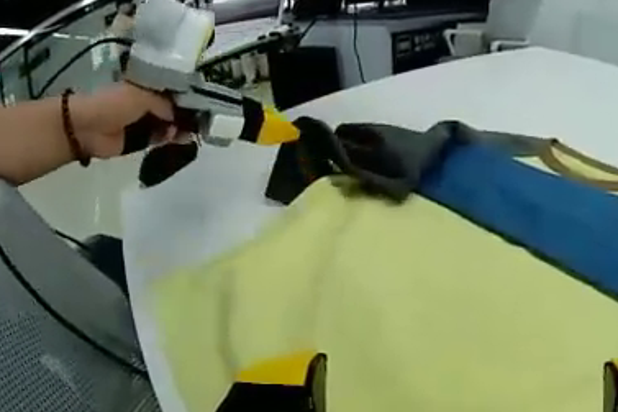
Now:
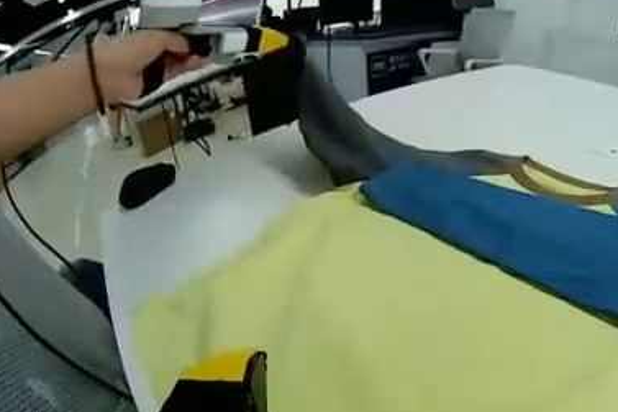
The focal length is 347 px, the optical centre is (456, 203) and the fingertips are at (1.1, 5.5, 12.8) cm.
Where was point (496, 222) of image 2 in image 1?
[524, 204]
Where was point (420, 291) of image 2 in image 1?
[448, 272]
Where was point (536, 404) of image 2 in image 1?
[561, 392]
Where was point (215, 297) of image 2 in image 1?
[238, 275]
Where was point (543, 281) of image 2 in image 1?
[571, 266]
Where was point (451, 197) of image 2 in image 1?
[479, 178]
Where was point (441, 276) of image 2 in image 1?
[469, 257]
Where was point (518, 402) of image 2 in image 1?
[543, 390]
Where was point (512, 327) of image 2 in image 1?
[539, 312]
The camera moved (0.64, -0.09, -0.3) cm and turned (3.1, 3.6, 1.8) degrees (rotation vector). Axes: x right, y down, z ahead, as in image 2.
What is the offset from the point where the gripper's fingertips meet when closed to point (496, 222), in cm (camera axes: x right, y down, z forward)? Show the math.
Match in image 1: (524, 204)
Lens distortion: small
Without the rotation = (524, 204) rotated by (-3.1, -3.6, -1.8) degrees = (502, 221)
Shift in x = 502 - 496 = 6 px, too small to triangulate
Estimated depth ≈ 30.2 cm
Right of the camera = (x - centre x) * depth / focal length = (496 - 456) * 30.2 / 347 = 3.5 cm
Down from the camera = (y - centre y) * depth / focal length = (222 - 203) * 30.2 / 347 = 1.7 cm
From the fingertips = (right, down, depth) - fingertips = (3.5, 1.7, 30.2) - (1.1, 5.5, 12.8) = (2.4, -3.8, 17.4) cm
Between the fingers? no
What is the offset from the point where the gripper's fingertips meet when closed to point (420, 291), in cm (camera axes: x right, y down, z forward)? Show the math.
Match in image 1: (448, 272)
Lens distortion: small
Without the rotation = (448, 272) rotated by (-3.1, -3.6, -1.8) degrees = (428, 293)
Shift in x = 428 - 420 = 8 px, too small to triangulate
Estimated depth ≈ 23.4 cm
Right of the camera ≈ -2.5 cm
Down from the camera ≈ 6.1 cm
From the fingertips = (right, down, depth) - fingertips = (-2.5, 6.1, 23.4) - (1.1, 5.5, 12.8) = (-3.6, 0.6, 10.6) cm
Between the fingers? no
